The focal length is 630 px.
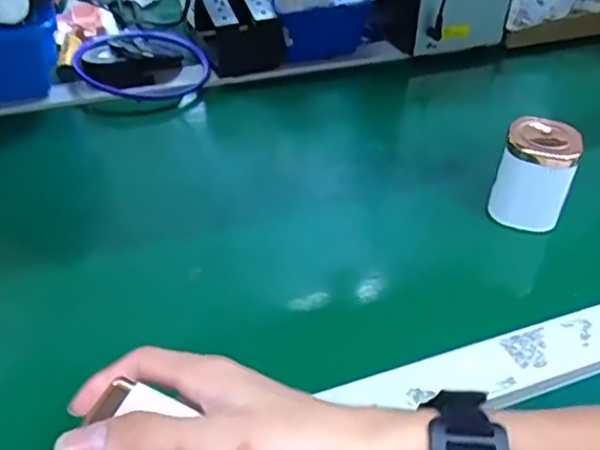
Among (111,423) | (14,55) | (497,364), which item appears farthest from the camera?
(14,55)

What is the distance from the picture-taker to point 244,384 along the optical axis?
27.6 centimetres

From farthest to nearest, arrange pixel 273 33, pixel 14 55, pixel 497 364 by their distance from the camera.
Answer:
pixel 273 33
pixel 14 55
pixel 497 364

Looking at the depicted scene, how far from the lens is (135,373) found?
306 millimetres

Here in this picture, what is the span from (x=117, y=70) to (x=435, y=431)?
52.5 cm

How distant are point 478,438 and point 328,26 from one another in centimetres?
53.3

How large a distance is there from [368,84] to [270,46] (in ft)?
0.394

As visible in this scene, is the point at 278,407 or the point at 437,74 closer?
the point at 278,407

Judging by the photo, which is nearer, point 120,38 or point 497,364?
point 497,364

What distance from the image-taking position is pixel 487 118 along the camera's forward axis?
764 mm

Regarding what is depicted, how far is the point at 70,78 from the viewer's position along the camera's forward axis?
2.161ft

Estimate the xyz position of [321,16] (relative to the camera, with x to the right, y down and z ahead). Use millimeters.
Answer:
(23, -225, 682)

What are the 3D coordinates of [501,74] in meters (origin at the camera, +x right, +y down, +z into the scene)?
(0.245, -0.183, 0.762)

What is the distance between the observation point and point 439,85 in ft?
2.464

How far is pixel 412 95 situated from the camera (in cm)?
74.3

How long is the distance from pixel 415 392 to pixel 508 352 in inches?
2.79

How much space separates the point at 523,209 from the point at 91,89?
0.438 meters

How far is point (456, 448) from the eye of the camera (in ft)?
0.863

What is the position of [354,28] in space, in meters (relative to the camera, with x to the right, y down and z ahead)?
(0.061, -0.218, 0.700)

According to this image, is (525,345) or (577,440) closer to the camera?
(577,440)

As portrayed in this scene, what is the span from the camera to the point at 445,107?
2.483ft

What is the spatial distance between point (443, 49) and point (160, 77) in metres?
0.325

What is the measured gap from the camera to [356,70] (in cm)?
71.3
